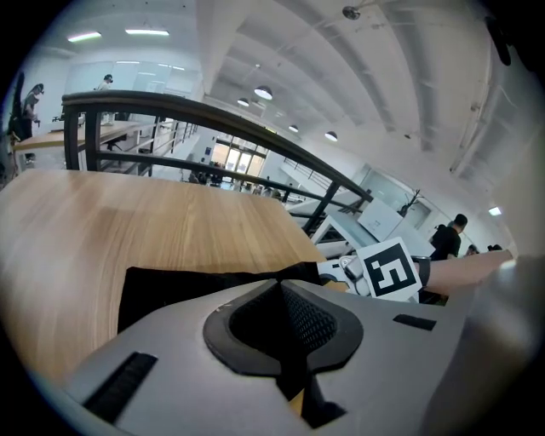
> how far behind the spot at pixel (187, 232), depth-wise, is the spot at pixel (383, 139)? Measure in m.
Roughly 3.27 m.
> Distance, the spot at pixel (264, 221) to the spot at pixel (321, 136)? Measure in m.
Roughly 6.87 m.
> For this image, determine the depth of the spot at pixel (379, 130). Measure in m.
Roughly 3.55 m.
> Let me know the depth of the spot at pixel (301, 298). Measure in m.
Roughly 0.08 m.
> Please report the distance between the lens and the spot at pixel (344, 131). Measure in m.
Roughly 4.66 m.
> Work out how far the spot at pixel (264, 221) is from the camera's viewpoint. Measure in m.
Roughly 0.40 m.
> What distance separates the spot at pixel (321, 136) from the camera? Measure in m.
Roughly 5.56 m.
